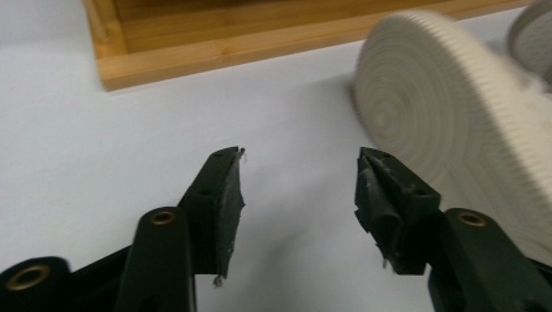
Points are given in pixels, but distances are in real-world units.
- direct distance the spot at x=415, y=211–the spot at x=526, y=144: 60 millimetres
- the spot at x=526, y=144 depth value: 97 millimetres
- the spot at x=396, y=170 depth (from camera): 85 millimetres
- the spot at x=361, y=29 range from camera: 240 millimetres
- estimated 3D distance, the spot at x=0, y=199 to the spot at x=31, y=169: 18 millimetres
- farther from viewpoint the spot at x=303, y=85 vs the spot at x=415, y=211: the spot at x=303, y=85
